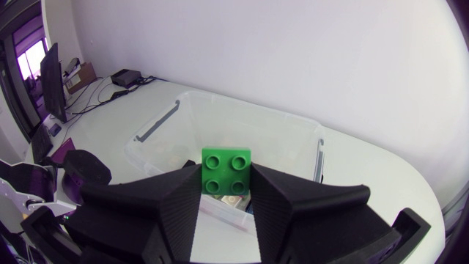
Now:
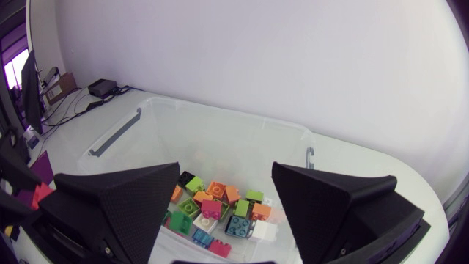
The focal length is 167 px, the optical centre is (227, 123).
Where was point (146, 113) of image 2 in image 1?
[183, 104]
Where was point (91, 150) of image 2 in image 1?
[137, 136]
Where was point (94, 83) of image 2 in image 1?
[118, 73]
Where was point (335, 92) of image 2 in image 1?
[347, 92]
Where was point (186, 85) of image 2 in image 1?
[211, 78]
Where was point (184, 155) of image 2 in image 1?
[213, 141]
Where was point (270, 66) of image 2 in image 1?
[290, 65]
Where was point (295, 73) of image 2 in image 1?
[312, 73]
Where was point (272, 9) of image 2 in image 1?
[293, 14]
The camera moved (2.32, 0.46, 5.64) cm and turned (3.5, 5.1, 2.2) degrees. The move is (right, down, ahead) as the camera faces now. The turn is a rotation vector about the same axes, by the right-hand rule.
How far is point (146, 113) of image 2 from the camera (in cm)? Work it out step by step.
In image 1: (183, 104)
Lens distortion: too large to triangulate
Depth by eye ≈ 27.4 cm
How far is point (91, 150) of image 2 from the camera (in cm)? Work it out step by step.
In image 1: (137, 136)
Lens distortion: too large to triangulate
Depth by eye ≈ 17.8 cm
